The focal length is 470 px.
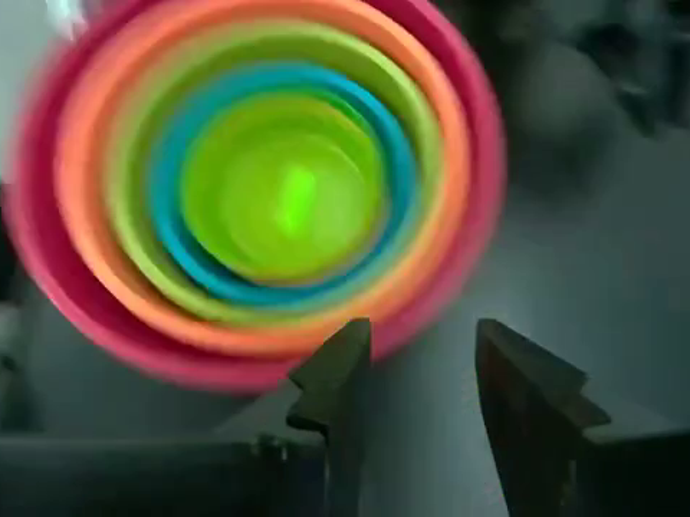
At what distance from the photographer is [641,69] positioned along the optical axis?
0.856 feet

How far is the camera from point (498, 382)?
3.47 inches

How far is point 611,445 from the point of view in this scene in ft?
0.18

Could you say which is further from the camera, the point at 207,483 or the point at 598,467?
the point at 598,467

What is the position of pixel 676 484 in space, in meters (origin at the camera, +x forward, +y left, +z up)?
(0.043, -0.032, -0.022)

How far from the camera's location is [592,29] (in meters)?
0.26

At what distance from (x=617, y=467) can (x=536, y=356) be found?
30 millimetres

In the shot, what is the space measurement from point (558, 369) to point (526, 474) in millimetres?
19

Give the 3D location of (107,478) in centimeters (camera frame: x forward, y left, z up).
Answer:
(3.6, 1.8, -1.7)

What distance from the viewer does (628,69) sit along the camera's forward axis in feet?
0.86

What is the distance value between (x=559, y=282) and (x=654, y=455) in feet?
0.96

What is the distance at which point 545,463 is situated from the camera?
70 mm

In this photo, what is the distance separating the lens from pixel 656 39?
251 millimetres

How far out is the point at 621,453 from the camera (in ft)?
0.17
